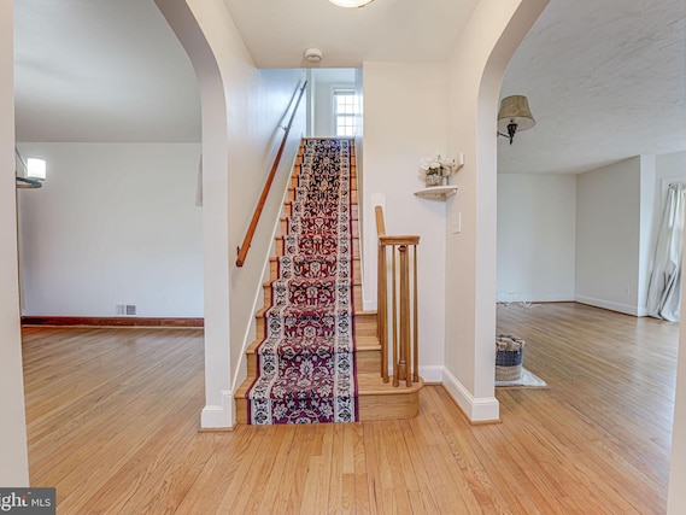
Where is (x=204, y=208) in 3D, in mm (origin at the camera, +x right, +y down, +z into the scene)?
(-808, -291, 1968)

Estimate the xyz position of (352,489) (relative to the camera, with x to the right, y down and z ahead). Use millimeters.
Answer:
(46, 1004, 1422)

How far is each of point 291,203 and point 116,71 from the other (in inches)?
71.8

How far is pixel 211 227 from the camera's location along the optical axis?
1945 mm

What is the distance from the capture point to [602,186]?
18.1ft

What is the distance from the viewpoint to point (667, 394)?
222cm

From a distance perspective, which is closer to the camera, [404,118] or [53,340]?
[404,118]

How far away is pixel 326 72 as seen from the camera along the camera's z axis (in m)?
6.64

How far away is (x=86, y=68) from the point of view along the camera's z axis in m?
2.80

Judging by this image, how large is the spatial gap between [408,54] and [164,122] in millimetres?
2970

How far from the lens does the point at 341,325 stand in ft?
7.92

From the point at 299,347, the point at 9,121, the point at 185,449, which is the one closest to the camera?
the point at 9,121

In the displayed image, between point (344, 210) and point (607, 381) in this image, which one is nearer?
point (607, 381)

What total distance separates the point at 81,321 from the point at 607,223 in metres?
8.25

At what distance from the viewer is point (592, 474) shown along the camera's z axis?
1459 millimetres

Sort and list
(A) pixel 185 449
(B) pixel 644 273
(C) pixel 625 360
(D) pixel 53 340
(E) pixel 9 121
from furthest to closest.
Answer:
(B) pixel 644 273
(D) pixel 53 340
(C) pixel 625 360
(A) pixel 185 449
(E) pixel 9 121

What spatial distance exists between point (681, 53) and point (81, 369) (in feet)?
17.9

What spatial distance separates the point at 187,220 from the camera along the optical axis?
4561mm

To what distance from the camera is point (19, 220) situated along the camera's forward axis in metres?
4.64

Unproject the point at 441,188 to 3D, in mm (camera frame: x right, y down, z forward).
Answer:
(696, -480, 2258)

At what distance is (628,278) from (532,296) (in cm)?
151

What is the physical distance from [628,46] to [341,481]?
3.33 meters

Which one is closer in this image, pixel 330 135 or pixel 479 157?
pixel 479 157
